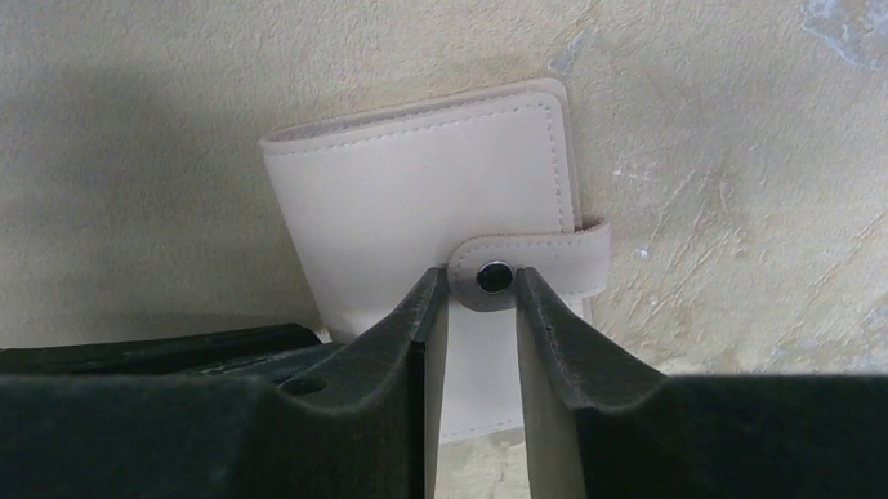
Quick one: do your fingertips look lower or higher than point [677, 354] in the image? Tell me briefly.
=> The fingertips are higher in the image.
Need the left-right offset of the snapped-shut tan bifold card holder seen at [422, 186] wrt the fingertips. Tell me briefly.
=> That's 1.5 cm to the left.
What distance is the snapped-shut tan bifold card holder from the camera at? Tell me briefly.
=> Around 14.2 cm.
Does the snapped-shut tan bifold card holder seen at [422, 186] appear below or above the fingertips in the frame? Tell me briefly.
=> In the frame, the snapped-shut tan bifold card holder seen at [422, 186] is above the fingertips.
